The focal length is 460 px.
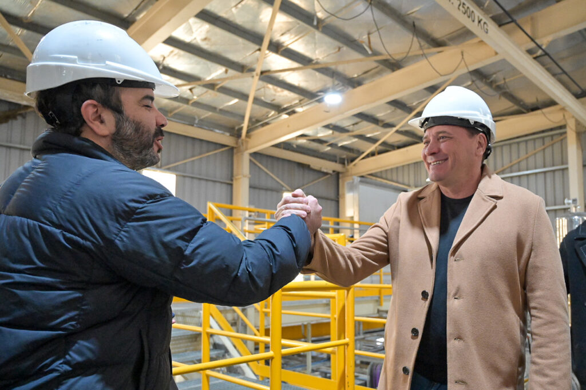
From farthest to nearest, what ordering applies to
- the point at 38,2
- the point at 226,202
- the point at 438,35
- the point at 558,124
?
the point at 226,202, the point at 558,124, the point at 438,35, the point at 38,2

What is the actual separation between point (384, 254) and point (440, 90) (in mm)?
9815

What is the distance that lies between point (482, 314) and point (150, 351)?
4.08 ft

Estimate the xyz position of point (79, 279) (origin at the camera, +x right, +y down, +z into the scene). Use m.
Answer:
(-0.55, 0.22, 1.19)

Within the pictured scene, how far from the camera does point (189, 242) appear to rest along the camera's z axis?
125cm

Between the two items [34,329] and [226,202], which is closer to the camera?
[34,329]

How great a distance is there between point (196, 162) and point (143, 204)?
13.1 m

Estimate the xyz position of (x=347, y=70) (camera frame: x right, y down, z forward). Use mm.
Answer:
(1255, -2901, 10680)

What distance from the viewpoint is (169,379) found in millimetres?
1404

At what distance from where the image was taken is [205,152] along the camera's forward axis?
1432cm

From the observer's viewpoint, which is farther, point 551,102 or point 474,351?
point 551,102

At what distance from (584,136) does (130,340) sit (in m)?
14.8

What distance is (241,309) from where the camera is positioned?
7469 mm

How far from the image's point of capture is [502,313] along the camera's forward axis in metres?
1.79

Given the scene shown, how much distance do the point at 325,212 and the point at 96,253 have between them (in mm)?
16383

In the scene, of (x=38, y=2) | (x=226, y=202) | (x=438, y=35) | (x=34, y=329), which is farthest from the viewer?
(x=226, y=202)

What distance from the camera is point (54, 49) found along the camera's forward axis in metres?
1.45

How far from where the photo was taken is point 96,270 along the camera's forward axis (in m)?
1.20

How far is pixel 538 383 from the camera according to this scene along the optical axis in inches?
68.5

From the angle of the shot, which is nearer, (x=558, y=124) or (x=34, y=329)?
(x=34, y=329)

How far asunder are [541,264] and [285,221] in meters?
1.05

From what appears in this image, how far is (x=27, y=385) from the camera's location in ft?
3.71

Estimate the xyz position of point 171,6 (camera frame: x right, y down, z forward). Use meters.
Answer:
(-1.90, -2.96, 7.23)
